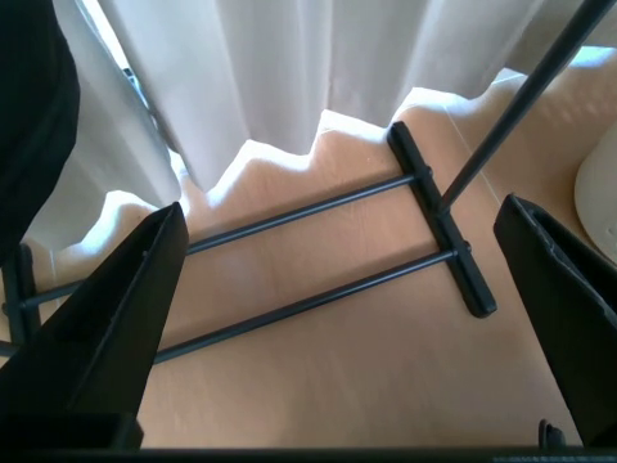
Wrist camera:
The distance from the camera to pixel <295, 163> is 87.2 cm.
In camera coordinates, pixel <603, 192> has a depth of 74.0 cm.
Between pixel <364, 264> and pixel <611, 62>, the greater distance from the camera belongs to pixel <611, 62>.
The Euclidean distance from pixel <339, 409> to pixel <446, 54> measures 67.6 cm.
